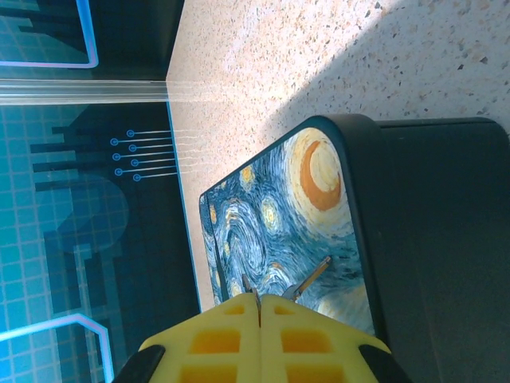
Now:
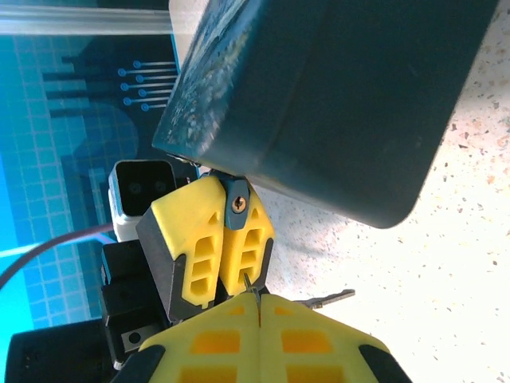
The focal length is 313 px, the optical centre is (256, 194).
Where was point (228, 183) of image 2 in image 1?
out of view
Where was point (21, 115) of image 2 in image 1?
[4, 189]
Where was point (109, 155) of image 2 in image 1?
[96, 230]
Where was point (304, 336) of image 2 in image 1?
on the gripper
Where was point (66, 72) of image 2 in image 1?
[56, 143]
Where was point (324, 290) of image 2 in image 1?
out of view
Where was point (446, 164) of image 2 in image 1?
out of view
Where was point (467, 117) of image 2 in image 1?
out of view
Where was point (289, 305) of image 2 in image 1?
on the gripper
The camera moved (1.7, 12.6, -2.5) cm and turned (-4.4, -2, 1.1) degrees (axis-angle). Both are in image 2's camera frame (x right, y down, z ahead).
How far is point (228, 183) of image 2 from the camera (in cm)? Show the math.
Match in image 1: out of view, so can't triangulate
Depth ≈ 14.5 cm
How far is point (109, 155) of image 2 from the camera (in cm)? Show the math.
Match in image 1: (96, 230)
Lens distortion: small
Corrected for the turn = (96, 230) rotated by (4.4, 2, -1.1) degrees = (111, 208)
Shift in y = 208 - 155 = 53 px
Pixels from centre = 208 - 194 = 14 px
Depth = (focal length × move down - pixels from centre × move ahead) / shift = (313 × 12.6 - 14 × (-2.5)) / 53 = (3943.8 - (-35)) / 53 = 3978.8 / 53 = 75.1 cm
